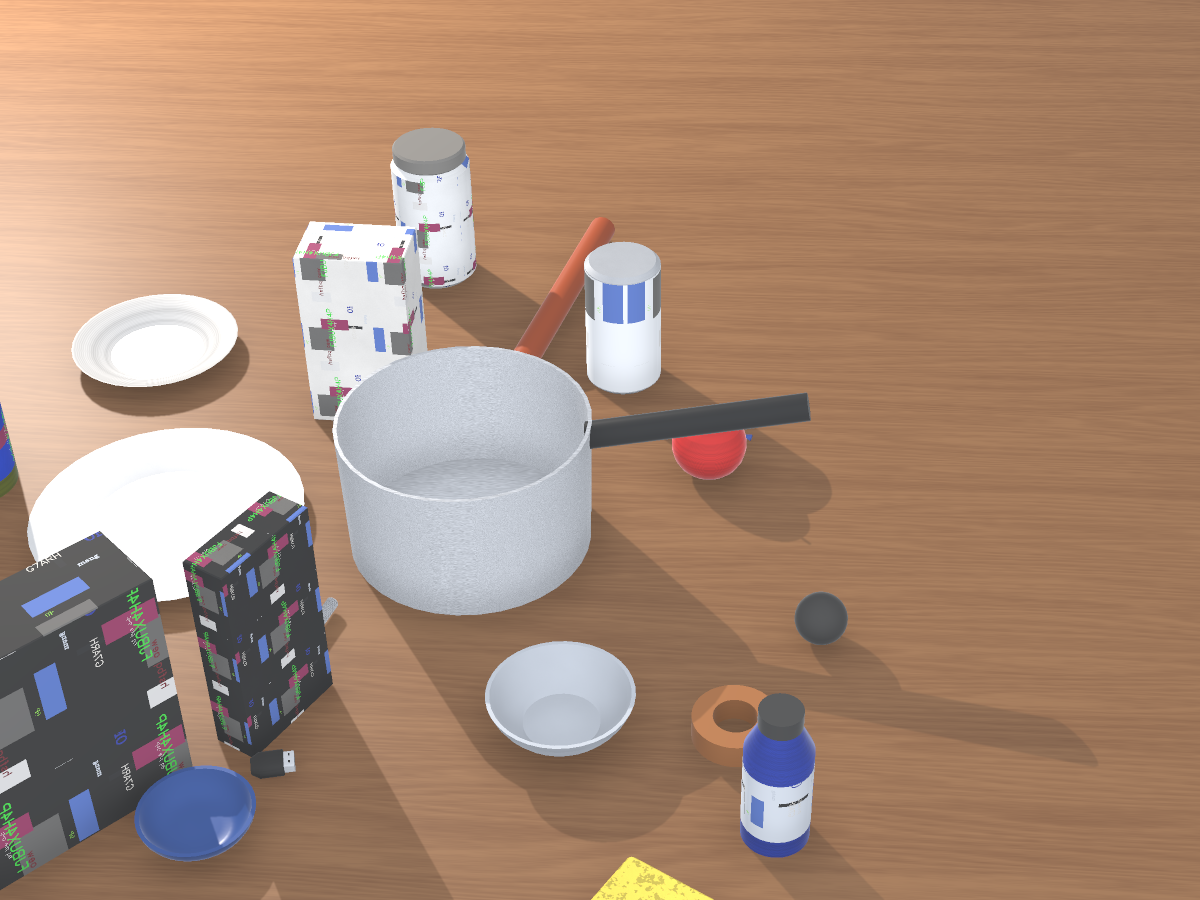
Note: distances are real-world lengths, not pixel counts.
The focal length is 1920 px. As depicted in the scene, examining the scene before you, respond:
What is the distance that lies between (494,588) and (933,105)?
0.93 m

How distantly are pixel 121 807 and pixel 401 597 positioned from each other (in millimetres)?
275

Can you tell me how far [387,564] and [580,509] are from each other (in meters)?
0.15

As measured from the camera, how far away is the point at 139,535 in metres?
1.55

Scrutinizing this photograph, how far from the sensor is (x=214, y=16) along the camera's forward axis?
2.33 metres

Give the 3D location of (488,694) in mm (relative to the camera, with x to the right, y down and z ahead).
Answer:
(-79, 173, 1360)

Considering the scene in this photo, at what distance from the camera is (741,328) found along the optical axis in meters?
1.78

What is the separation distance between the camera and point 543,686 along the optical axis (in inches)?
55.11

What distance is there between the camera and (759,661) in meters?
1.43

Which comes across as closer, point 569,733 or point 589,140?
point 569,733

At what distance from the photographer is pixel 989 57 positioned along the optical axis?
2202 mm

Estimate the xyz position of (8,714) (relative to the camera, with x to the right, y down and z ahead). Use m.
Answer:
(-0.371, 0.166, 1.204)

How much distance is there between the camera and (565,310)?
1.78m

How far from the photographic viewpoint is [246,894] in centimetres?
126.4

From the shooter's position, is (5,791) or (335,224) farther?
(335,224)

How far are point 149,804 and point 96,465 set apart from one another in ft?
1.30
